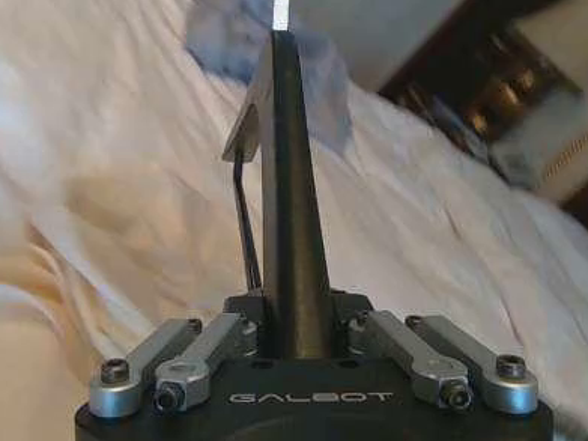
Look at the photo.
What's the 3D distance the spot at 497,38 to the spot at 331,181? (in metres)
Answer: 3.11m
What's the 3D distance the spot at 457,69 to the spot at 361,29? (in metres)
Answer: 0.67m
What's the 3D distance the spot at 181,106 to the spot at 11,291? (in metres)
Answer: 0.47m
Camera-to-spot at 331,181 range? (in metres)
Answer: 1.00m
Would the spot at 456,167 be farther from the viewpoint than the spot at 181,106? (Y/N)
Answer: Y
From where this photo was taken, how far away is the spot at 457,69? (in metres)
Answer: 3.77m
Estimate the distance between the camera and the spot at 361,29. (in metres)
Answer: 3.70m
